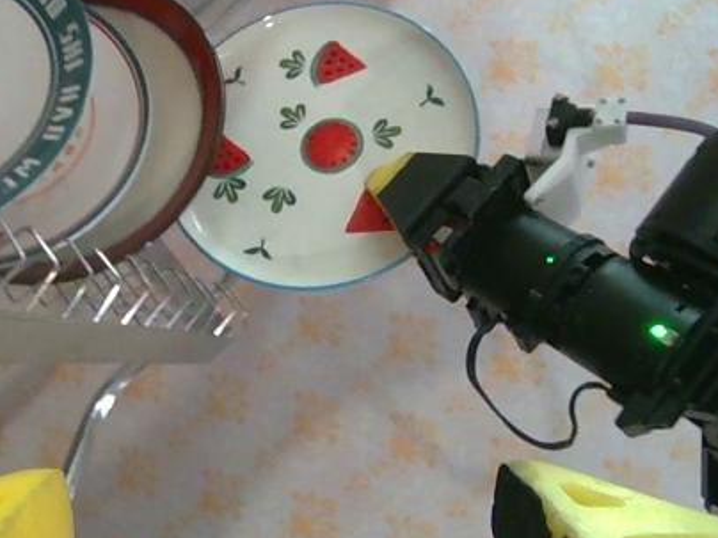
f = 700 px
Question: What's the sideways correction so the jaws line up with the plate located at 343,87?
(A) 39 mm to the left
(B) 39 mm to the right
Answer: (B) 39 mm to the right

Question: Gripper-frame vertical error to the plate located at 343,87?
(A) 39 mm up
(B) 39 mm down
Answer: (B) 39 mm down

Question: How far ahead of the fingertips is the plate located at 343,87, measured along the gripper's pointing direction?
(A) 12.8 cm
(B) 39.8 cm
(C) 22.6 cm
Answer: (B) 39.8 cm

